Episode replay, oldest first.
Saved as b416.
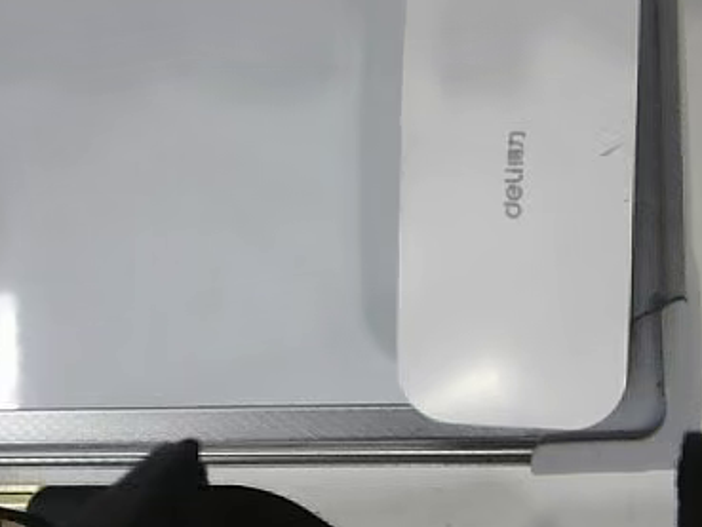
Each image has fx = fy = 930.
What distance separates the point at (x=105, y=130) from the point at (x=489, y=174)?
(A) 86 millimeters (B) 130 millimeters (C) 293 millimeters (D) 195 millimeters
B
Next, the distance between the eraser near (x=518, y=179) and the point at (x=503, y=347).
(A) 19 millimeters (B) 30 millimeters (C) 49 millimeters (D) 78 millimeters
C
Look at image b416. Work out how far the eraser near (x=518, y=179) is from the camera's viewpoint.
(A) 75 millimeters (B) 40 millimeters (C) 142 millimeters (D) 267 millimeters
D
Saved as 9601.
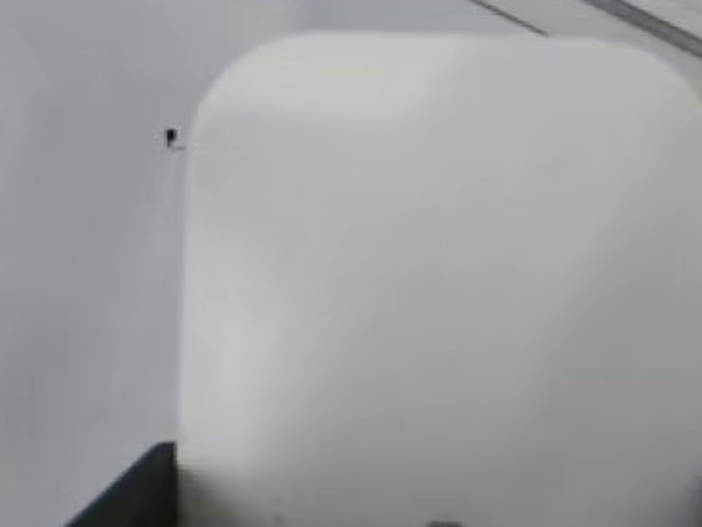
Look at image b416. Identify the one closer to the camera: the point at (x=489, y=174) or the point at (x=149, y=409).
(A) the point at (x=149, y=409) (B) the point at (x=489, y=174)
B
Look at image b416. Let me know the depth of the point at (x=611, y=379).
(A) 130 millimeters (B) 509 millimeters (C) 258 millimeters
C
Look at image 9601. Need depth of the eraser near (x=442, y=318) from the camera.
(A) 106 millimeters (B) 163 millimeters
A
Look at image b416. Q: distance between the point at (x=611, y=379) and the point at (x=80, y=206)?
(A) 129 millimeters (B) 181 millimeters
B
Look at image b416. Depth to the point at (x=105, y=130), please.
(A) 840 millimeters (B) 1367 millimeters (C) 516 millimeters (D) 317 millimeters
D
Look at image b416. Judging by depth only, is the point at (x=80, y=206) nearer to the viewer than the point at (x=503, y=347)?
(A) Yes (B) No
B
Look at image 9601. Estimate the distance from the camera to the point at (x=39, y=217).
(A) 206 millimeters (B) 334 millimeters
A
